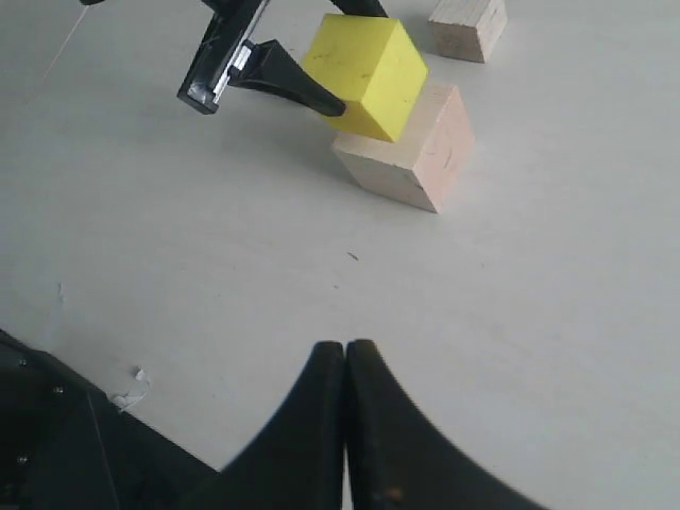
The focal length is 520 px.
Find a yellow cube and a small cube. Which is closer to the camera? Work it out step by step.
Yellow cube: pixel (362, 57), depth ≈ 34.0 cm
Small cube: pixel (411, 170), depth ≈ 39.5 cm
Compare the depths: 34.0 < 39.5
Closer to the camera: yellow cube
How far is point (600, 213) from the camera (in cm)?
40.3
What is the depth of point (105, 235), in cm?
62.7
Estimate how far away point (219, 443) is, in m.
0.460
